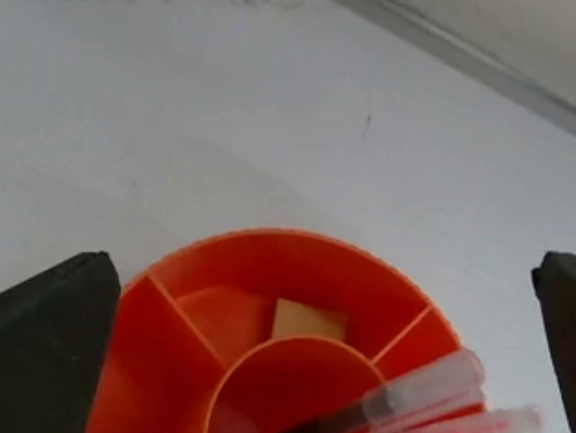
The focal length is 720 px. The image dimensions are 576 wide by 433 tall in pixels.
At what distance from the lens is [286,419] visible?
25.5 centimetres

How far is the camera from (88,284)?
14.0cm

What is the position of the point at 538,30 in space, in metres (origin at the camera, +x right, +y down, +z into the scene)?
(0.152, -0.113, 0.417)

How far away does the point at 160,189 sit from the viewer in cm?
35.7

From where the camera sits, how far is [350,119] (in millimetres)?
395

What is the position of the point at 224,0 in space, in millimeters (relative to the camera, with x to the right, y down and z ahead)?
(-36, -122, 404)

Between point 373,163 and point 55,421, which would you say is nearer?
point 55,421

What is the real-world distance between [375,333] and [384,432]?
0.067 meters

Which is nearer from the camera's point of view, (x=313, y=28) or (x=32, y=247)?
(x=32, y=247)

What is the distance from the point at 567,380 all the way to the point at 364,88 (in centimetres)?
29.5

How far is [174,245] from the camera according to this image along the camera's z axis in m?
0.349

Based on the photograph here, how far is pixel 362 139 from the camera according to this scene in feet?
1.289

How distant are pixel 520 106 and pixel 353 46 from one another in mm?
110

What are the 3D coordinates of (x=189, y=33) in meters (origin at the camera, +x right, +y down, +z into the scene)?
(-0.053, -0.099, 0.391)

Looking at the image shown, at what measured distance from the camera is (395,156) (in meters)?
0.394

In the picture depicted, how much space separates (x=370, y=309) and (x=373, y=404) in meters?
0.066

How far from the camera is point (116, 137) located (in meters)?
0.361

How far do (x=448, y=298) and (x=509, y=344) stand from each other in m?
0.040

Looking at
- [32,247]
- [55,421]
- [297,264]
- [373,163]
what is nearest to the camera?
[55,421]

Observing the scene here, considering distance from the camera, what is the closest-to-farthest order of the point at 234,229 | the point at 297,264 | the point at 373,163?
1. the point at 297,264
2. the point at 234,229
3. the point at 373,163

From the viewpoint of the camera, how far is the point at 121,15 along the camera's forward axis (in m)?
0.385

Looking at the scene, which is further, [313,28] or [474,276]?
[313,28]

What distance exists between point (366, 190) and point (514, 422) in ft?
0.724
